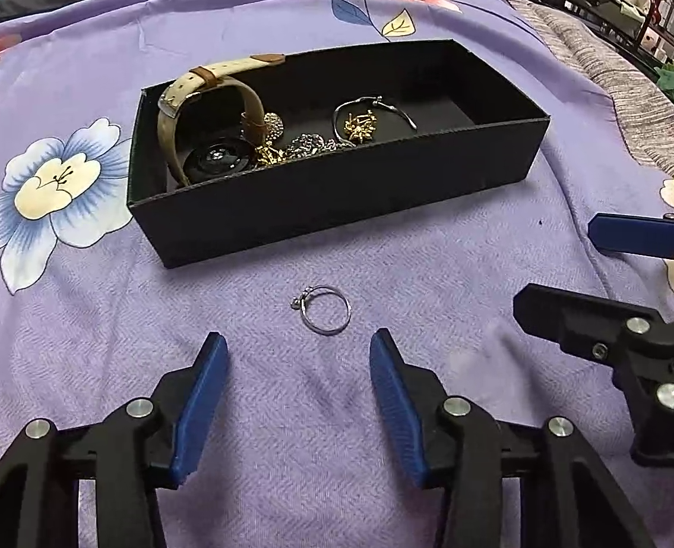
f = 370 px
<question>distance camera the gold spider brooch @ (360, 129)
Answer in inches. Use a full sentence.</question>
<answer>Seen from the camera, the gold spider brooch @ (360, 129) lies at a depth of 8 inches.</answer>
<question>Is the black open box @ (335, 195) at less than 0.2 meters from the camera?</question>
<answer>yes</answer>
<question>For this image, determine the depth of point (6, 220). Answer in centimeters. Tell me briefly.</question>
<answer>The distance from the camera to point (6, 220) is 15 centimeters.</answer>
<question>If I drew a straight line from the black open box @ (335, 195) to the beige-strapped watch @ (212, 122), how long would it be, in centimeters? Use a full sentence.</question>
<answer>The vector from the black open box @ (335, 195) to the beige-strapped watch @ (212, 122) has a length of 10 centimeters.</answer>
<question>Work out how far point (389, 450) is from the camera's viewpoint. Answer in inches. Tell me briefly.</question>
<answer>Point (389, 450) is at a depth of 4 inches.</answer>
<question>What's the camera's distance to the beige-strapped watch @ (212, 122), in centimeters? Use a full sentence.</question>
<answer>The distance from the camera to the beige-strapped watch @ (212, 122) is 18 centimeters.</answer>
